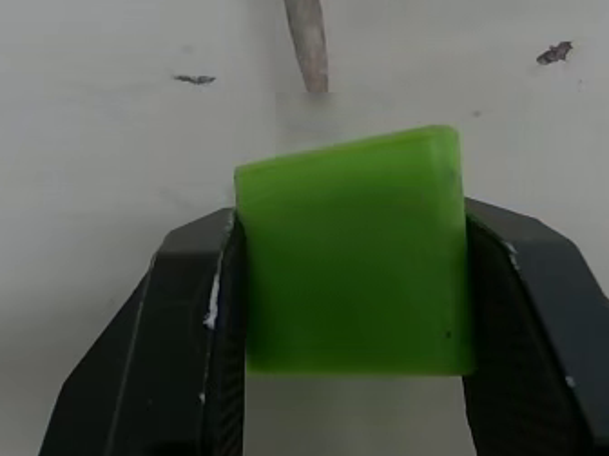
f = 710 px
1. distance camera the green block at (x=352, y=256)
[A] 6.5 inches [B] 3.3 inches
B
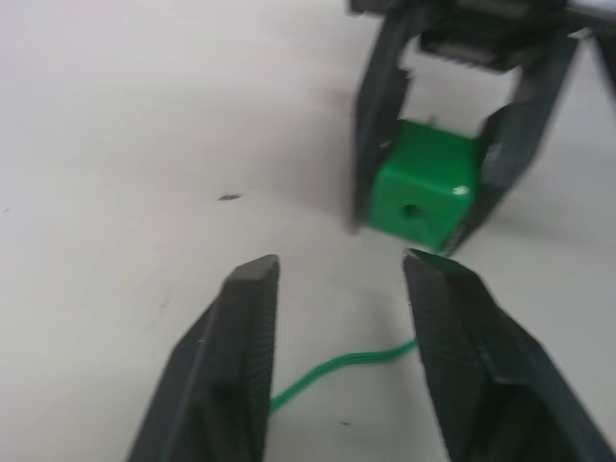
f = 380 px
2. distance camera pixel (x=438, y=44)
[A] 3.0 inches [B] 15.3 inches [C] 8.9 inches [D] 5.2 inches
D
